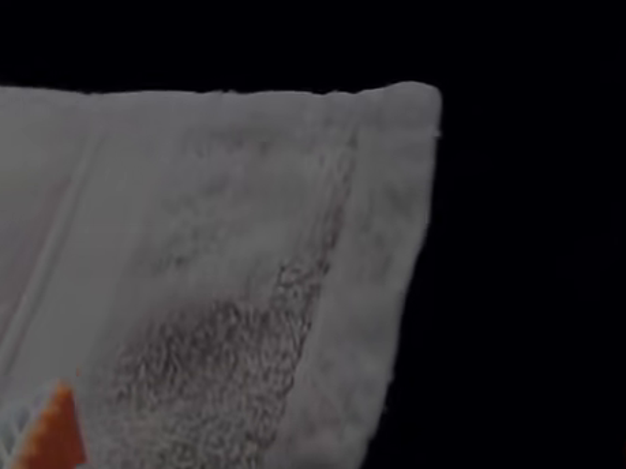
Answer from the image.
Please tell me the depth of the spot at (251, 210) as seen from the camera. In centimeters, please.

Close to 16.8 cm.

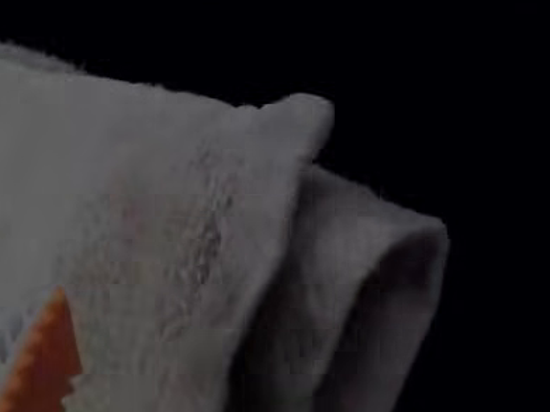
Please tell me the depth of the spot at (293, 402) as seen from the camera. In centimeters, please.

Close to 12.5 cm.

